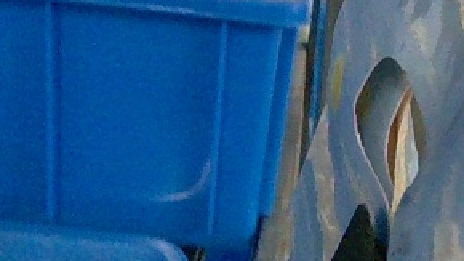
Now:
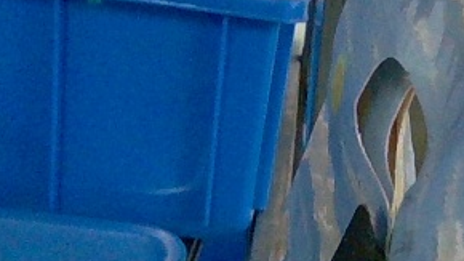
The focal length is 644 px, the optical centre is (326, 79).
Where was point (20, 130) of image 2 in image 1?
[16, 140]
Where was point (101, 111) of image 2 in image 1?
[99, 120]
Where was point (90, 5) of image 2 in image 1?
[84, 11]
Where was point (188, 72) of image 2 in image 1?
[187, 79]
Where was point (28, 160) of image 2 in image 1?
[25, 171]
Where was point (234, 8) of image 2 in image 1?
[233, 12]
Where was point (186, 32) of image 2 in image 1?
[185, 38]
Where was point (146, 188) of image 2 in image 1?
[148, 197]
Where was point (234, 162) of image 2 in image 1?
[238, 170]
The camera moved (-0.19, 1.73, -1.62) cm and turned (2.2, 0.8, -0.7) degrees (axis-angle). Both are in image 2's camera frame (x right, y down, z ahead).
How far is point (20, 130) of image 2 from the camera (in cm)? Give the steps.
Same point in image 1: (16, 140)
Lens distortion: small
Corrected for the turn = (16, 140) rotated by (-2.2, -0.8, 0.7) degrees = (3, 162)
Shift in y = 162 - 130 = 32 px
Pixels from centre = 162 - 79 = 83 px
Depth = (focal length * move down - pixels from centre * move ahead) / shift = (644 * 1.73 - 83 * (-1.62)) / 32 = (1114.12 - (-134.46)) / 32 = 1248.58 / 32 = 39.0 cm
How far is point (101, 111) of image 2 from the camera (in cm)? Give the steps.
Same point in image 1: (99, 120)
Lens distortion: small
Corrected for the turn = (99, 120) rotated by (-2.2, -0.8, 0.7) degrees = (87, 142)
Shift in y = 142 - 111 = 31 px
Pixels from centre = 142 - 79 = 63 px
Depth = (focal length * move down - pixels from centre * move ahead) / shift = (644 * 1.73 - 63 * (-1.62)) / 31 = (1114.12 - (-102.06)) / 31 = 1216.18 / 31 = 39.2 cm
